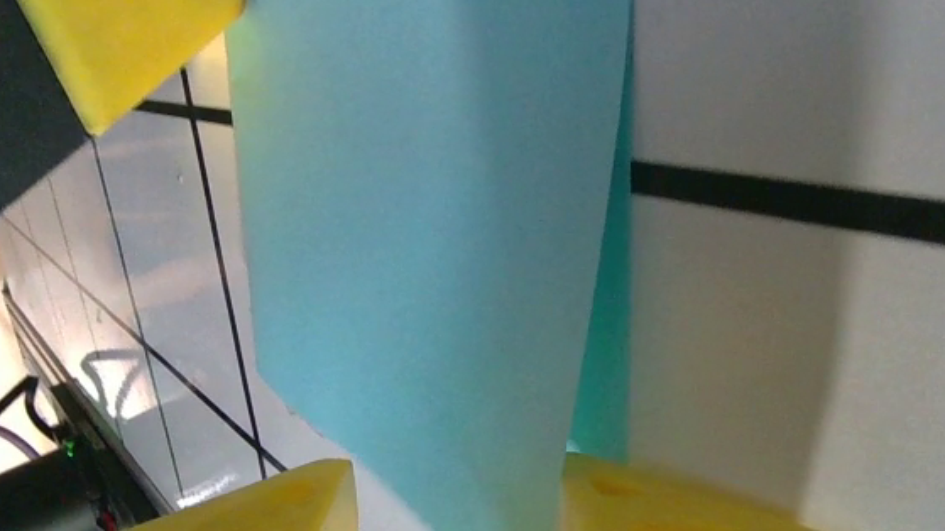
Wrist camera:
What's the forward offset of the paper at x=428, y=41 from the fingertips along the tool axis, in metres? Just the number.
0.029
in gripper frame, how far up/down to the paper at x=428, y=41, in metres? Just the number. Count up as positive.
0.056
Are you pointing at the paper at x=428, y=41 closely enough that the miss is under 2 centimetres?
No.
